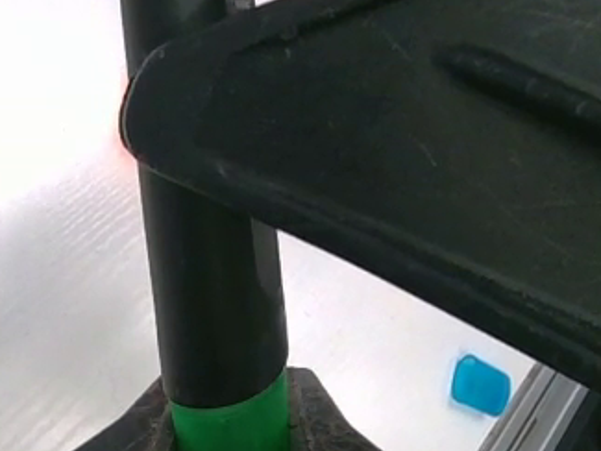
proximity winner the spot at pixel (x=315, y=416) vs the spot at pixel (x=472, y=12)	the spot at pixel (x=472, y=12)
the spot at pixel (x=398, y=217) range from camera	7.5cm
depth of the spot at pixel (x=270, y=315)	10.2cm
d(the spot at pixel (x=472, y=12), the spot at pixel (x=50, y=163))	22.9cm
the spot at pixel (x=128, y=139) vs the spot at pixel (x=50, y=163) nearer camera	the spot at pixel (x=128, y=139)
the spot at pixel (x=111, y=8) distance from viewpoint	29.9cm
